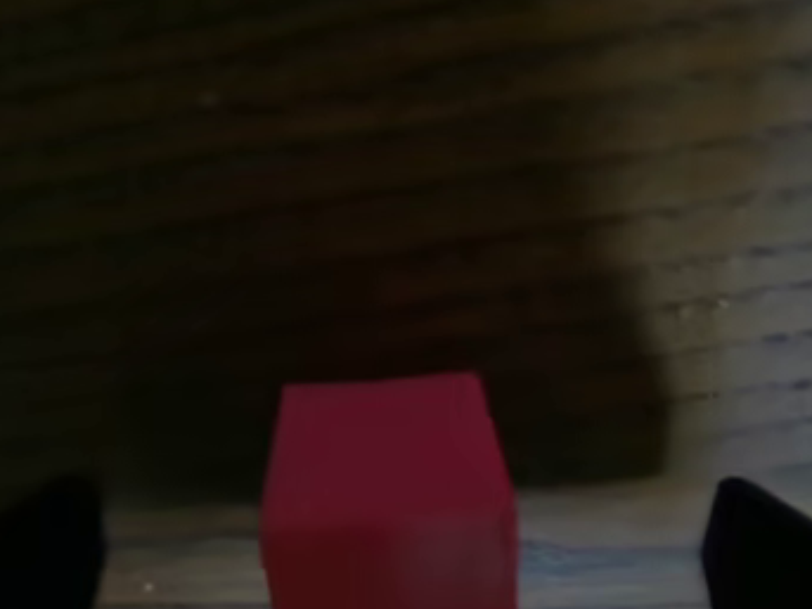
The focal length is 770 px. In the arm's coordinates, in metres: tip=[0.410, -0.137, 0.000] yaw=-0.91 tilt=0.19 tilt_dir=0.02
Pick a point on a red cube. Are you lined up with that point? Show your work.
Red cube: pixel (389, 517)
Spot straight below the gripper: (394, 523)
Offset right in the picture ≈ -0.001 m
Offset up in the picture ≈ 0.015 m
Picture right, in the arm's axes = (cos(yaw), sin(yaw)) = (cos(-0.91), sin(-0.91)) = (0.614, -0.790)
Picture up, in the arm's axes = (-sin(yaw), cos(yaw)) = (0.790, 0.614)
Move = offset right × picture right + offset up × picture up = -0.001 × (0.614, -0.790) + 0.015 × (0.790, 0.614) = (0.011, 0.010) m
New position = tip + move = (0.410, -0.137) + (0.011, 0.010) = (0.421, -0.127) m
Distance to move = √(0.011² + 0.010²) = 0.015 m
Lined up (within 0.02 m)? 0.015 < 0.02, so yes
